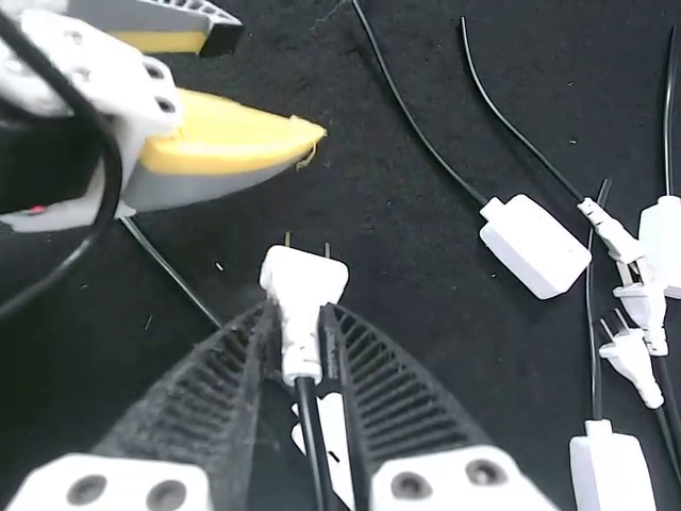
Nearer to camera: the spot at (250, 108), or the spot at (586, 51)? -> spot at (250, 108)
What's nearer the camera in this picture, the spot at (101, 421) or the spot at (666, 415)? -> spot at (101, 421)
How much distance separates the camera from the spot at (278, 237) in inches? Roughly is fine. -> 9
